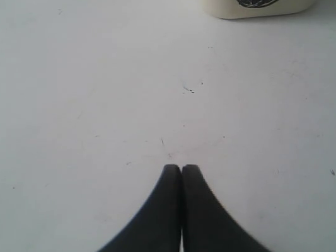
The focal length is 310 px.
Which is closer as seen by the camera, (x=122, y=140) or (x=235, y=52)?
(x=122, y=140)

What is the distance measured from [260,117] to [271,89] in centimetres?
4.2

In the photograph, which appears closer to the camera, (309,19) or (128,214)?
(128,214)

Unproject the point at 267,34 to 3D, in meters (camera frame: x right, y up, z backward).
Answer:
(0.123, 0.113, -0.375)

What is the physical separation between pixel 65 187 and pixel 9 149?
0.07 m

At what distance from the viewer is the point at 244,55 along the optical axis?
353 mm

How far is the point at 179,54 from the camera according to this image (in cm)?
36.4

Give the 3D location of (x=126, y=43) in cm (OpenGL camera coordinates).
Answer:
(-5.3, 10.5, -38.9)

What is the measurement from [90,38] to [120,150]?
0.19m

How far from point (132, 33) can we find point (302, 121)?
0.781ft

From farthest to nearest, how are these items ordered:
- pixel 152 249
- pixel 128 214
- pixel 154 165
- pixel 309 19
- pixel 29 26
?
pixel 29 26 > pixel 309 19 > pixel 154 165 > pixel 128 214 > pixel 152 249

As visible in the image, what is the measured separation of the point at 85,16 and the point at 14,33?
9.7 cm

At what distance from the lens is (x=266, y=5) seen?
1.227 feet

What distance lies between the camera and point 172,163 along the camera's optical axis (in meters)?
0.27

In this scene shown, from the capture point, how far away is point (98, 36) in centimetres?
40.4

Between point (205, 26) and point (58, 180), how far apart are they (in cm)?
26.0

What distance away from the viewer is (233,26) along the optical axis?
1.284 feet

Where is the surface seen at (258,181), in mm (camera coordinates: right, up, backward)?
(72, -43, -247)

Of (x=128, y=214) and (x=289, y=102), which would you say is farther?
(x=289, y=102)

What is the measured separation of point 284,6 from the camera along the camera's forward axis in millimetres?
377

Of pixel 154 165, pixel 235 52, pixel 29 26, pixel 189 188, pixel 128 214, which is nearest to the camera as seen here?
pixel 189 188

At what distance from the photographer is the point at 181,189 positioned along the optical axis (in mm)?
96

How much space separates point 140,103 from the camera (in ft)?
1.04
